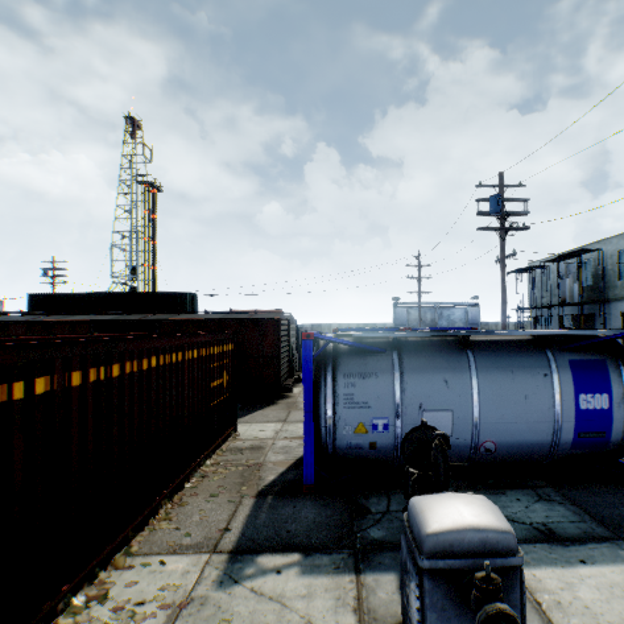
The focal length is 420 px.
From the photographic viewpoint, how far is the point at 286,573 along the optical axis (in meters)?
5.41

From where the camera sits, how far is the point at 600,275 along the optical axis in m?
32.9

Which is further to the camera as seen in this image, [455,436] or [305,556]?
[455,436]

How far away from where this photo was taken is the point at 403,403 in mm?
8003

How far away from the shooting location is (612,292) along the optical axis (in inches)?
1235

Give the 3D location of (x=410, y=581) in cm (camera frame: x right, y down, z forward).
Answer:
(90, 243, 369)

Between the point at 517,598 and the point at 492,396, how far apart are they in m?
4.81

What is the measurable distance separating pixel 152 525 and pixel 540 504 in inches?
254

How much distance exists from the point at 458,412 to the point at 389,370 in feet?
5.10

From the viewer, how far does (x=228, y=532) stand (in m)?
6.60

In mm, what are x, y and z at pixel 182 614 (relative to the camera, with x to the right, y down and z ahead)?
(-1391, 3335, 4774)

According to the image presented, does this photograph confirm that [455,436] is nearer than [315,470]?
Yes

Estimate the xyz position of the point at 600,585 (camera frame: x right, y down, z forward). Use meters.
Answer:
(3.47, 3.29, 4.69)

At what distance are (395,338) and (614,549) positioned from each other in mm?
4738

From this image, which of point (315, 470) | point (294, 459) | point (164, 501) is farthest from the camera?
point (294, 459)

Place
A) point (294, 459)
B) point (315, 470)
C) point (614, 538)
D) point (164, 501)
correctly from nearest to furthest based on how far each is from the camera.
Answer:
point (614, 538) → point (164, 501) → point (315, 470) → point (294, 459)

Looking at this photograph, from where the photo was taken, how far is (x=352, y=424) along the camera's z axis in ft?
26.4

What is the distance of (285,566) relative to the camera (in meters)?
5.56

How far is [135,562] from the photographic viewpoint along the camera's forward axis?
5.90 m

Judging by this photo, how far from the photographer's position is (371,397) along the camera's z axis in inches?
317

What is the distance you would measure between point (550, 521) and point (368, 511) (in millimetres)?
2906

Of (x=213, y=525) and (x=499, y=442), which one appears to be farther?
(x=499, y=442)

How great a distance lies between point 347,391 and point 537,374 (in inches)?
149
